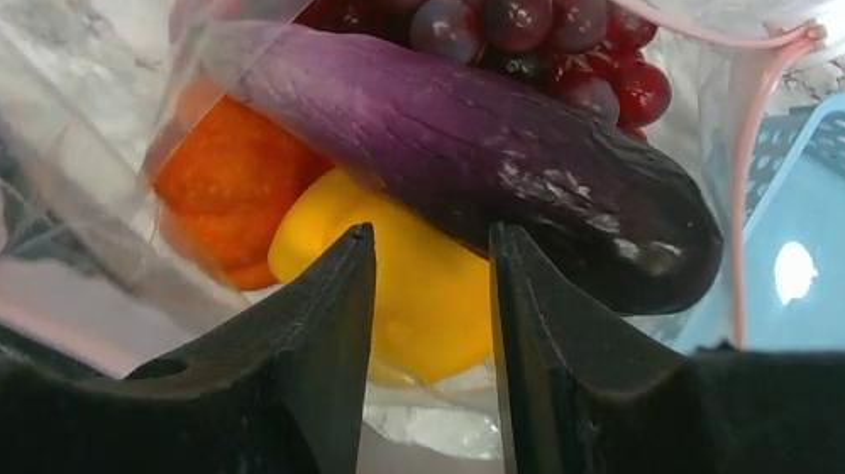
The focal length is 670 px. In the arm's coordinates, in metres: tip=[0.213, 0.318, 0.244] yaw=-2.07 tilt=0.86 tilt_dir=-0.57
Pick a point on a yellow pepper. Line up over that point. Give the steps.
Yellow pepper: at (432, 285)
Where the gripper would land: (434, 231)
Error right in the picture ~ 0.000 m
Error up in the picture ~ -0.016 m
Picture right, in the arm's axes = (cos(yaw), sin(yaw)) = (cos(-2.07), sin(-2.07)) = (-0.479, -0.878)
Picture up, in the arm's axes = (-sin(yaw), cos(yaw)) = (0.878, -0.479)
Move = error right * picture right + error up * picture up = 0.000 * (-0.479, -0.878) + (-0.016) * (0.878, -0.479) = (-0.014, 0.008) m
Target = tip + move = (0.213, 0.318) + (-0.014, 0.008) = (0.199, 0.326) m
Length of the move = sqrt((-0.014)**2 + 0.008**2) = 0.016 m
Lined up before moving (within 0.02 m)? 0.016 < 0.02, so yes
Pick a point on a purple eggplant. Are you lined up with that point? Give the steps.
Purple eggplant: at (459, 141)
Where the gripper would land: (434, 231)
Error right in the picture ~ 0.006 m
Error up in the picture ~ 0.023 m
Picture right, in the arm's axes = (cos(yaw), sin(yaw)) = (cos(-2.07), sin(-2.07)) = (-0.479, -0.878)
Picture up, in the arm's axes = (-sin(yaw), cos(yaw)) = (0.878, -0.479)
Move = error right * picture right + error up * picture up = 0.006 * (-0.479, -0.878) + 0.023 * (0.878, -0.479) = (0.017, -0.016) m
Target = tip + move = (0.213, 0.318) + (0.017, -0.016) = (0.230, 0.302) m
Length of the move = sqrt(0.017**2 + (-0.016)**2) = 0.023 m
Lined up (within 0.02 m)? 0.023 >= 0.02, so no
